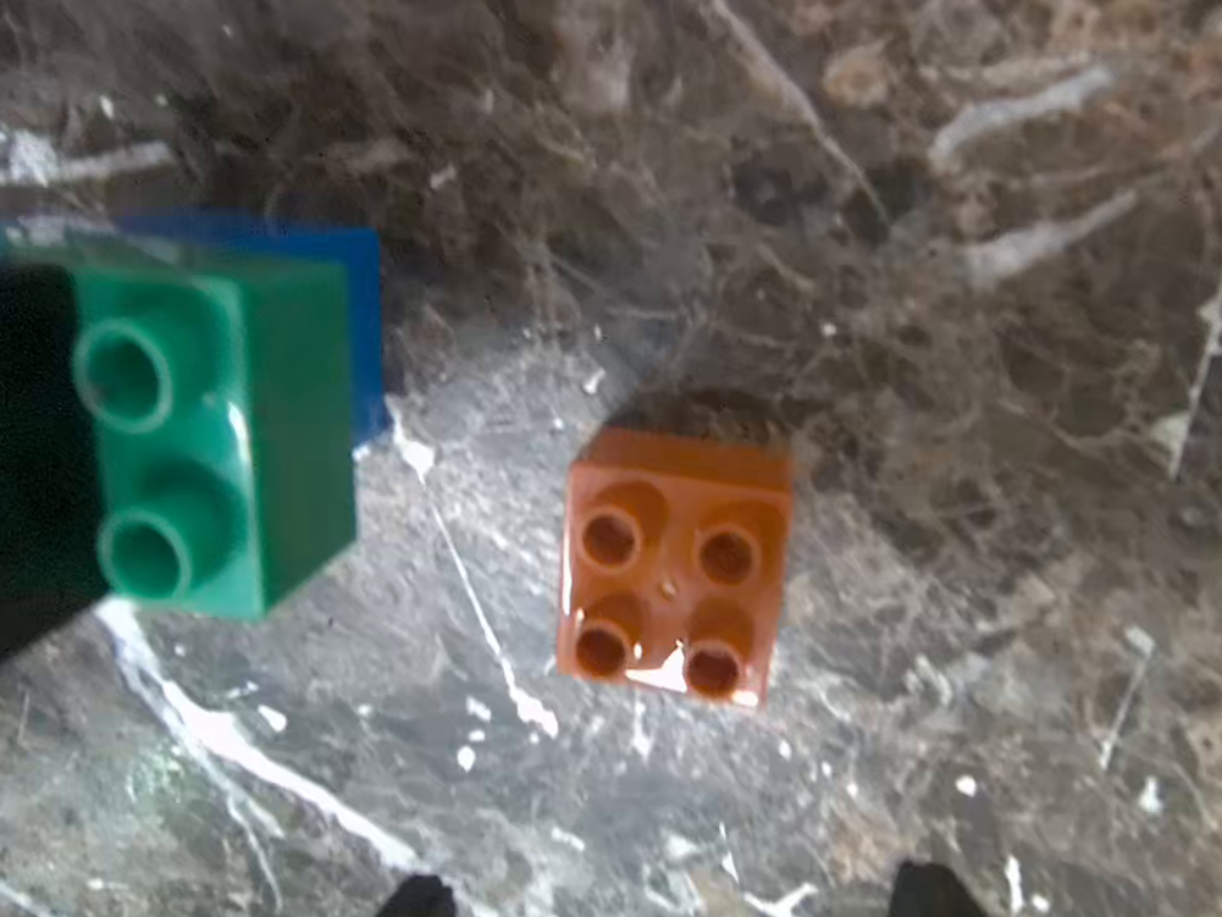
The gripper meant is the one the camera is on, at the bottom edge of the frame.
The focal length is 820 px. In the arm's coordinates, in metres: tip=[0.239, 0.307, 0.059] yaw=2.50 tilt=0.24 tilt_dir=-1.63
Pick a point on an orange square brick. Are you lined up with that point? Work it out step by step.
Orange square brick: pixel (668, 563)
Spot straight below the gripper: (723, 681)
Error right in the image ~ -0.007 m
Error up in the image ~ 0.028 m
Image right, in the arm's axes = (cos(yaw), sin(yaw)) = (cos(2.50), sin(2.50)) = (-0.801, 0.598)
Image up, in the arm's axes = (-sin(yaw), cos(yaw)) = (-0.598, -0.801)
Move = error right * image right + error up * image up = -0.007 * (-0.801, 0.598) + 0.028 * (-0.598, -0.801) = (-0.011, -0.027) m
Target = tip + move = (0.239, 0.307) + (-0.011, -0.027) = (0.228, 0.280) m
Length of the move = sqrt((-0.011)**2 + (-0.027)**2) = 0.029 m
Lined up (within 0.02 m)? 0.029 >= 0.02, so no
